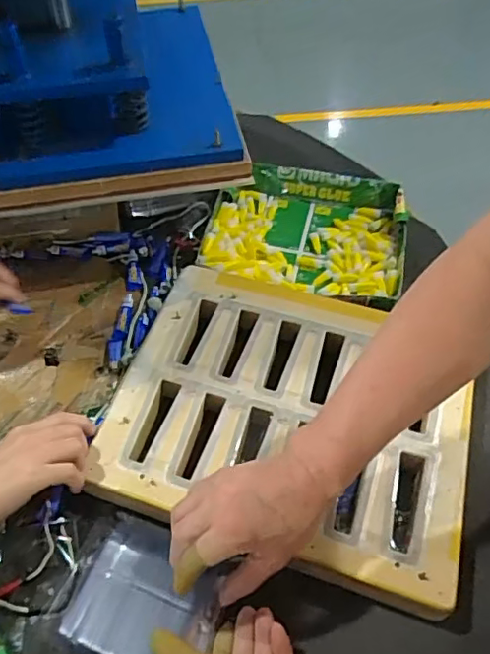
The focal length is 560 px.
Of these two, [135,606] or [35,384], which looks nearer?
[135,606]

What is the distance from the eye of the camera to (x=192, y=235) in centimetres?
76.6

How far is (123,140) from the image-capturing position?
65.0cm

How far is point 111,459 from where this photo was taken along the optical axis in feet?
1.741

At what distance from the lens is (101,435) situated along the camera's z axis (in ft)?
1.794

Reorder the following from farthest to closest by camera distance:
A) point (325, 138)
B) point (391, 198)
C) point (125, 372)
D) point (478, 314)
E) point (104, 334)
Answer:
1. point (325, 138)
2. point (391, 198)
3. point (104, 334)
4. point (125, 372)
5. point (478, 314)

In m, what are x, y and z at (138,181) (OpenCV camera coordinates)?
(-0.124, -0.168, 0.639)

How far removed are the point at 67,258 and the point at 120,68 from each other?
252 mm

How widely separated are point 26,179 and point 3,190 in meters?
0.028

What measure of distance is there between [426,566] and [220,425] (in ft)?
0.704

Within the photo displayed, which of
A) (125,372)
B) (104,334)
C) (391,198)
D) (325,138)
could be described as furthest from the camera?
(325,138)

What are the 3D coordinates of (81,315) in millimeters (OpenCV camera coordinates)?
(-200, -14, 671)

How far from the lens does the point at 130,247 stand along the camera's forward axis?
73.0cm

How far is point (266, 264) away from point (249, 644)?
424 mm

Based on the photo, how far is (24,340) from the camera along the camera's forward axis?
64.9cm

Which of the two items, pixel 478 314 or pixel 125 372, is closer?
pixel 478 314

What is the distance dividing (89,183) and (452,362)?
43.2 centimetres

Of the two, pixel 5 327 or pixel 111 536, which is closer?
pixel 111 536

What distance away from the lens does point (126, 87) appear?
0.606m

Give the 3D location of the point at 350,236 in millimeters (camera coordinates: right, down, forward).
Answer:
(139, -120, 755)

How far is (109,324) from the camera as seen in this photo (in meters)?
0.685

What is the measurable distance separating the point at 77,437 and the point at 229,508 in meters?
0.169

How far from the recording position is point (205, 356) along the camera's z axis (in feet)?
1.984
